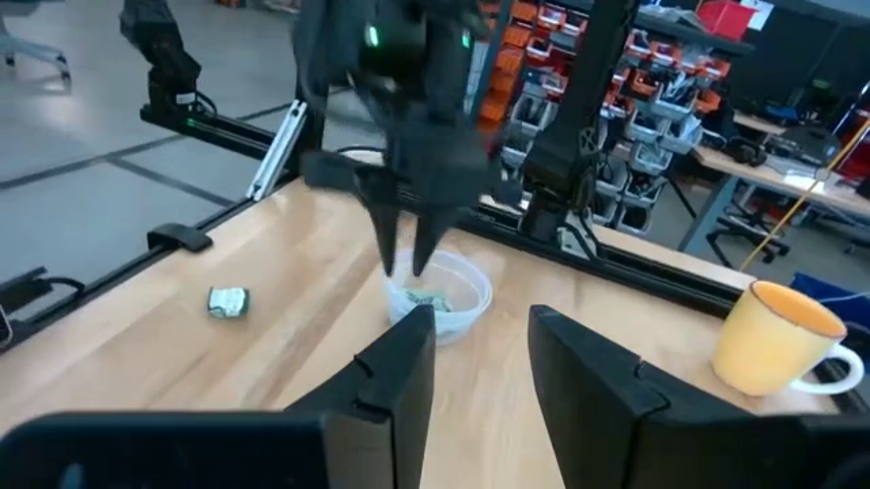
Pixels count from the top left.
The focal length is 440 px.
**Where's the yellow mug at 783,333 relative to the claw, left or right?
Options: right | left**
right

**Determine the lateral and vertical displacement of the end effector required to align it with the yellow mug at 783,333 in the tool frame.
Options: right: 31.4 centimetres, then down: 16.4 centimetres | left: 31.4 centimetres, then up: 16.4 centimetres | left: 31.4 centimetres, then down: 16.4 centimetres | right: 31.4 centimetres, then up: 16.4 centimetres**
right: 31.4 centimetres, then down: 16.4 centimetres

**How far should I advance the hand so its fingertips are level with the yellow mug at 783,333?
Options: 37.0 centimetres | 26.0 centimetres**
26.0 centimetres

